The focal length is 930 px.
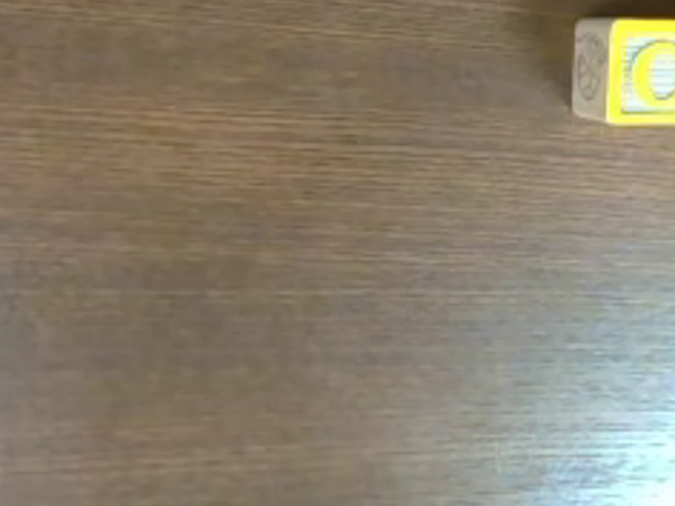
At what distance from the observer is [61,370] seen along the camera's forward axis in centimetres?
29.3

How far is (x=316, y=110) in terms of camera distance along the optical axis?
0.28 metres

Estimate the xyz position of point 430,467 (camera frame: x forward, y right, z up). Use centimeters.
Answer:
(31.4, 3.2, -7.2)

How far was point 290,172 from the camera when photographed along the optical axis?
28.5 centimetres

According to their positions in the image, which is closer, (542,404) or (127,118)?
(127,118)

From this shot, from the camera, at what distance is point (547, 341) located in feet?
1.01

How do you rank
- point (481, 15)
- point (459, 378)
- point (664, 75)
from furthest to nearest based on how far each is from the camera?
point (459, 378) > point (481, 15) > point (664, 75)

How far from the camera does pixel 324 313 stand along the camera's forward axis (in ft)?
0.97

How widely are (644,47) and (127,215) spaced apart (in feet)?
0.52

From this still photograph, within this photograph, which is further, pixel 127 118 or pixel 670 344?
pixel 670 344

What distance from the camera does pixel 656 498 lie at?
32.6 cm

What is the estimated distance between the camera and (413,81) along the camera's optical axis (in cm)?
28.2

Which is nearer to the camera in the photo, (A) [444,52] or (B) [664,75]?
(B) [664,75]

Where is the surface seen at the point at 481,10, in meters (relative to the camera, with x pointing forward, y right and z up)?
(0.278, 0.044, 0.074)

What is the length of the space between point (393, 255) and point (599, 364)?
8.2 centimetres

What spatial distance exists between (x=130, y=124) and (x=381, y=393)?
115 millimetres

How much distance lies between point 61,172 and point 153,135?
2.8cm

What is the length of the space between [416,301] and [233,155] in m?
0.07

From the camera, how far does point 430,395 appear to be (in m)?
0.31

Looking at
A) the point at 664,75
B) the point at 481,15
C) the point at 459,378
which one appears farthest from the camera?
the point at 459,378

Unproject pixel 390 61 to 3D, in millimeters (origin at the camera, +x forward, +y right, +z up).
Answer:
(280, 17, 58)

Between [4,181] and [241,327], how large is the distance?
81 millimetres

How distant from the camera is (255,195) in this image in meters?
0.29
